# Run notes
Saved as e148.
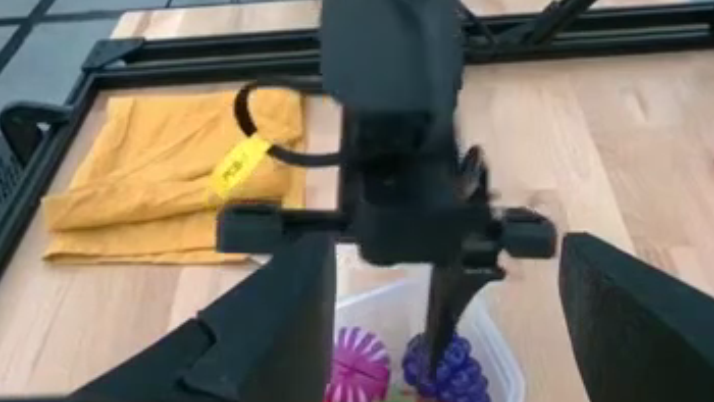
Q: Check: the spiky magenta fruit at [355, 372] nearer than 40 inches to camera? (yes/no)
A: Yes.
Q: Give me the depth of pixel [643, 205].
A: Looks like 22.5 inches.
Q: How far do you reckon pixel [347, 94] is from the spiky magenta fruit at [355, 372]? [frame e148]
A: Somewhere around 9.0 inches.
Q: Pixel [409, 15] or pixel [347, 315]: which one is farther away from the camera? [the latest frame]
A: My answer is pixel [347, 315].
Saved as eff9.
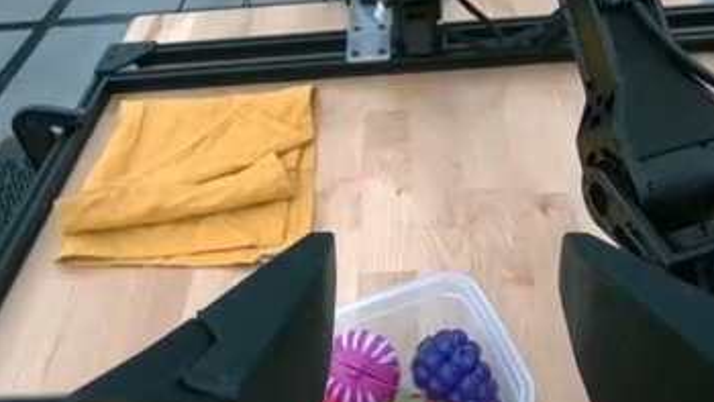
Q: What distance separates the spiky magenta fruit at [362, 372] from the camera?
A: Around 17.3 inches.
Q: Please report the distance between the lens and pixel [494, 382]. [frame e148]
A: Depth: 17.1 inches.
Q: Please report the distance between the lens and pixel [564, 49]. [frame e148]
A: I'd estimate 28.8 inches.
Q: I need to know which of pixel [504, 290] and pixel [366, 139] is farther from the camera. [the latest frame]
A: Pixel [366, 139] is the more distant one.
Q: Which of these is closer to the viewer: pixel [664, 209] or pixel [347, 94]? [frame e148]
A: That would be pixel [347, 94].
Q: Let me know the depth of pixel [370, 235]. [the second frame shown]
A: Close to 23.0 inches.
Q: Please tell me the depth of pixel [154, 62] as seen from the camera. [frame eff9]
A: That's 31.4 inches.
